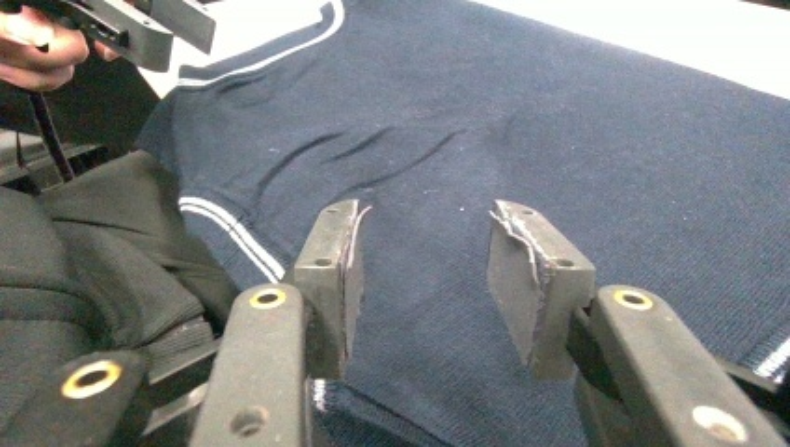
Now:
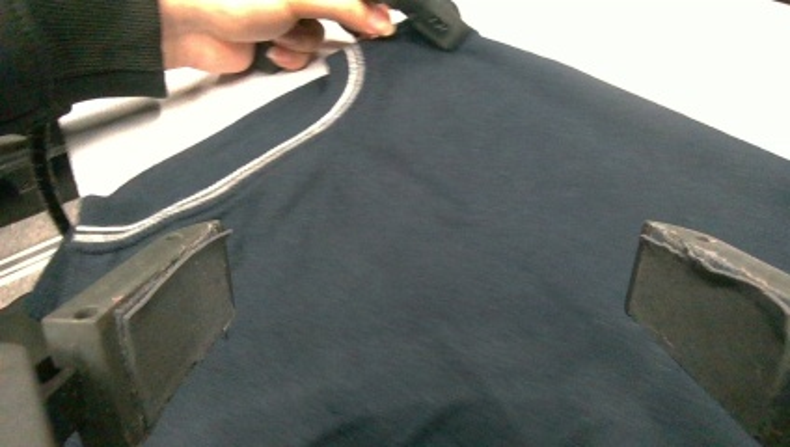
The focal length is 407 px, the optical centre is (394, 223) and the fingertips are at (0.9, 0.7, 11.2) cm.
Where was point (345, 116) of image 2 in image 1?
[333, 35]
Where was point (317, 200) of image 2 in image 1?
[317, 71]
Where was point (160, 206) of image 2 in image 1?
[224, 73]
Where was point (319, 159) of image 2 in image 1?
[317, 53]
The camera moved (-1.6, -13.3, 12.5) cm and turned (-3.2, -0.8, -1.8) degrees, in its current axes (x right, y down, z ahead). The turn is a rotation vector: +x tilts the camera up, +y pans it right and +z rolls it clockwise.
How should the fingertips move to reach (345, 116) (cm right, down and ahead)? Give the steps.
In image 1: (333, 35)
Lens distortion: small
Without the rotation = (333, 35) rotated by (3.2, 0.8, 1.8) degrees = (344, 5)
Disparity in y = 5 - 116 = -111 px
Pixels from centre = 5 - 223 = -218 px
Depth = (focal length · move down - pixels from centre · move ahead) / disparity = (407 · (-13.3) - (-218) · 12.5) / (-111) = (-5413.1 - (-2725)) / (-111) = -2688.1 / (-111) = 24.2 cm
Right of the camera = (x - centre x) · depth / focal length = (345 - 394) · 24.2 / 407 = -2.9 cm
Down from the camera = (y - centre y) · depth / focal length = (116 - 223) · 24.2 / 407 = -6.4 cm
Offset = (right, down, depth) - fingertips = (-2.9, -6.4, 24.2) - (0.9, 0.7, 11.2) = (-3.8, -7.1, 13.0) cm
Between the fingers? no
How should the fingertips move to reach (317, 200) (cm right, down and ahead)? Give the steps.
In image 1: (317, 71)
Lens distortion: small
Without the rotation = (317, 71) rotated by (3.2, 0.8, 1.8) degrees = (326, 43)
Disparity in y = 43 - 200 = -157 px
Pixels from centre = 43 - 223 = -180 px
Depth = (focal length · move down - pixels from centre · move ahead) / disparity = (407 · (-13.3) - (-180) · 12.5) / (-157) = (-5413.1 - (-2250)) / (-157) = -3163.1 / (-157) = 20.1 cm
Right of the camera = (x - centre x) · depth / focal length = (317 - 394) · 20.1 / 407 = -3.8 cm
Down from the camera = (y - centre y) · depth / focal length = (200 - 223) · 20.1 / 407 = -1.1 cm
Offset = (right, down, depth) - fingertips = (-3.8, -1.1, 20.1) - (0.9, 0.7, 11.2) = (-4.7, -1.8, 8.9) cm
Between the fingers? no
